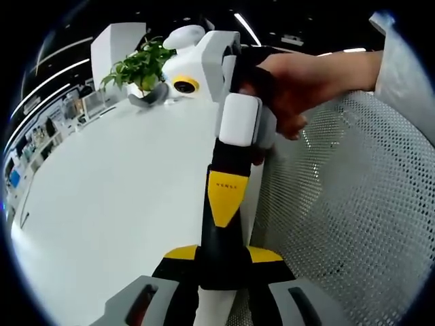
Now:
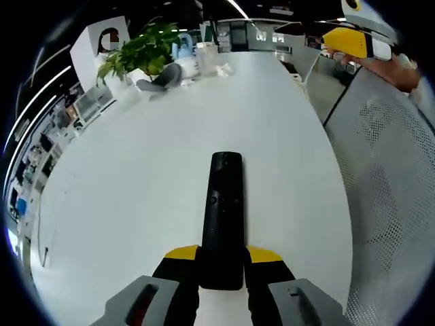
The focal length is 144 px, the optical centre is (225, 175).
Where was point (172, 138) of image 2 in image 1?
[132, 148]
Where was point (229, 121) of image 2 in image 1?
[175, 139]
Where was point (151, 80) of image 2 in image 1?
[142, 96]
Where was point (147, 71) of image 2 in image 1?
[141, 87]
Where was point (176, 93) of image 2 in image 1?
[159, 110]
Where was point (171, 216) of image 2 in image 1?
[105, 200]
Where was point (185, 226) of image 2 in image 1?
[109, 208]
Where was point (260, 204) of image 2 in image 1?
[158, 204]
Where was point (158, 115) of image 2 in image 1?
[133, 128]
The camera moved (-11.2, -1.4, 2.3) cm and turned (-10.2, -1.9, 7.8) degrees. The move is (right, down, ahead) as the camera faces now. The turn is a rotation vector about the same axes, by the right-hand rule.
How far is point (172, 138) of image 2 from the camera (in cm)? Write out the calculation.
Same point in image 1: (132, 148)
Lens distortion: too large to triangulate
Depth by eye: about 23.3 cm
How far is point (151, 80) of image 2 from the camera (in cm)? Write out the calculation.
Same point in image 1: (142, 96)
Lens distortion: too large to triangulate
Depth by eye: about 41.5 cm
